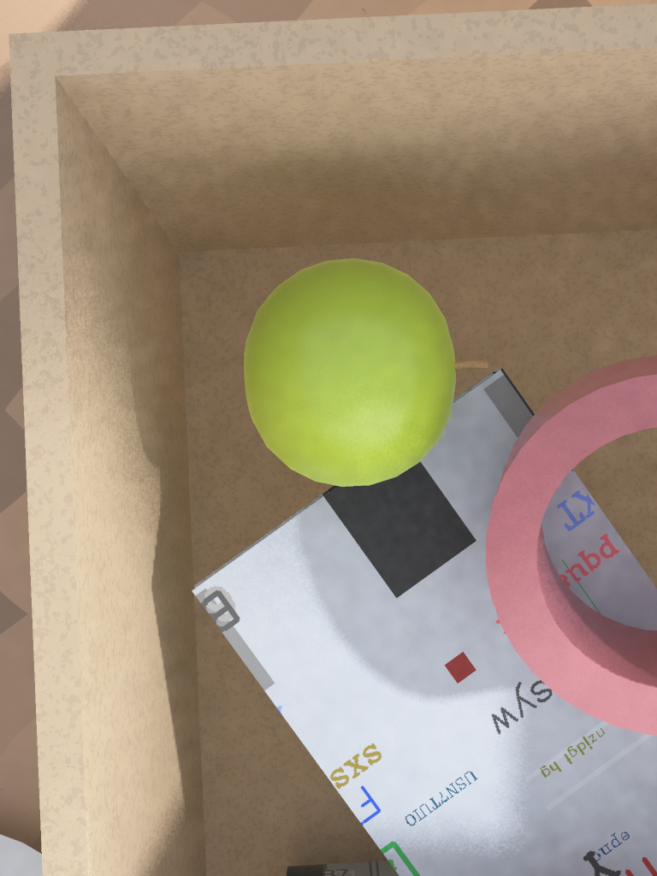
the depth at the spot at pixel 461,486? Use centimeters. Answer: 36 centimeters
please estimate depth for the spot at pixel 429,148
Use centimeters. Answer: 34 centimeters
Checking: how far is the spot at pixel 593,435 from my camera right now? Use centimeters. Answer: 30 centimeters
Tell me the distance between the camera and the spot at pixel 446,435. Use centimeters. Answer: 36 centimeters
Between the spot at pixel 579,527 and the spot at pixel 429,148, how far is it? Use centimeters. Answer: 13 centimeters
